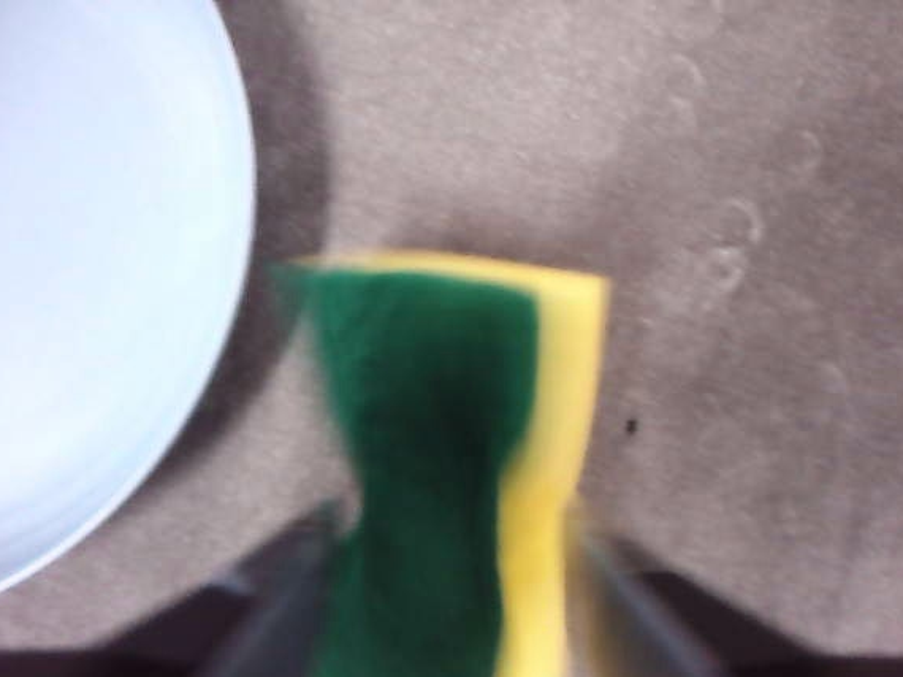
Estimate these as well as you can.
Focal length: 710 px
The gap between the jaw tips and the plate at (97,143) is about 5.4 in.
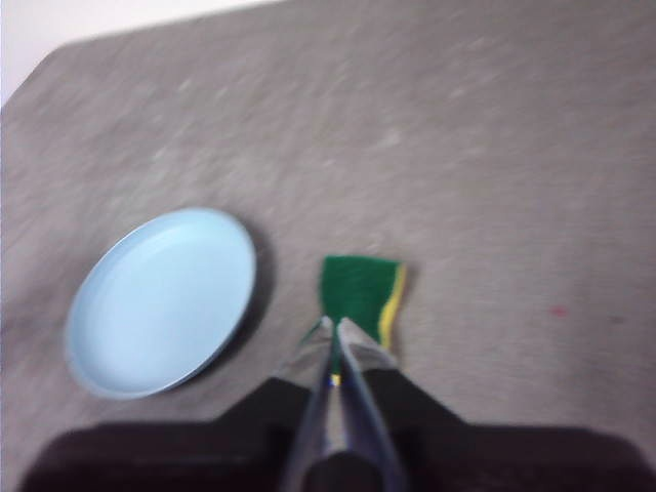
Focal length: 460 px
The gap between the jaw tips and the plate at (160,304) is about 14.6 in.
